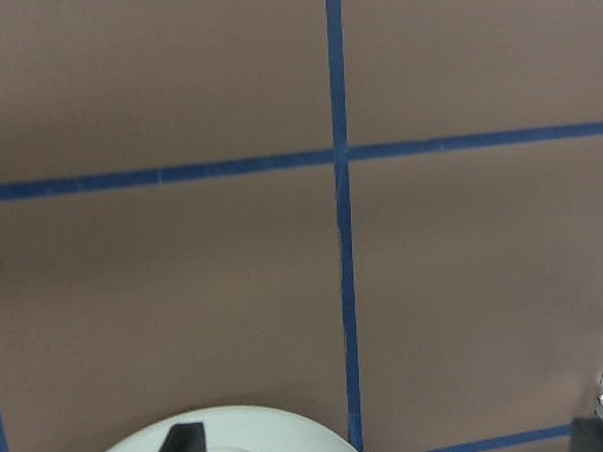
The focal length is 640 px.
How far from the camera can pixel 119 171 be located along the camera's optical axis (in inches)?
15.58

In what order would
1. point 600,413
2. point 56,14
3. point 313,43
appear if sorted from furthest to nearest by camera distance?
point 600,413 → point 313,43 → point 56,14

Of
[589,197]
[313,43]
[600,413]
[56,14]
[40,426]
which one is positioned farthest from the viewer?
[600,413]

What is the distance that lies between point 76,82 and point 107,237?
0.313 feet

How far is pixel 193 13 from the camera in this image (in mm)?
380

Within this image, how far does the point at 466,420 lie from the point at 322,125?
0.265 m

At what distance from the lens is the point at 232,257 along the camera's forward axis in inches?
16.80

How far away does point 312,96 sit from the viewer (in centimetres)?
40.9

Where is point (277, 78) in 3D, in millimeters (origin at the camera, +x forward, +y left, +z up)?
(401, 15, 93)

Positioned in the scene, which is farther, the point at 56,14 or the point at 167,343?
the point at 167,343

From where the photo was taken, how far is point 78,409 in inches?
16.98

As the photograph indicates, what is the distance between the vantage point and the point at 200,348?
1.440 ft

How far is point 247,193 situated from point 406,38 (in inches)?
5.71

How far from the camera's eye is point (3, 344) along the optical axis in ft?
1.343

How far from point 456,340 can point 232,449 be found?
20.9cm

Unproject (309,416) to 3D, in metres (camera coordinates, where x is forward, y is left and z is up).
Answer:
(0.473, -0.006, -0.139)

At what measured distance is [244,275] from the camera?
0.432 m

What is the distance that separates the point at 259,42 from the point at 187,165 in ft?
0.290

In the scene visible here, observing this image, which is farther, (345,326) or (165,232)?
(345,326)

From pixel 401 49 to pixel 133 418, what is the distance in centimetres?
30.4

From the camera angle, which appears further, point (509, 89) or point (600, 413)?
point (600, 413)

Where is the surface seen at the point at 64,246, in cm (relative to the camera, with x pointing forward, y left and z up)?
(40.1, 14.5, -1.2)

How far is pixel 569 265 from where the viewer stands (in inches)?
19.24
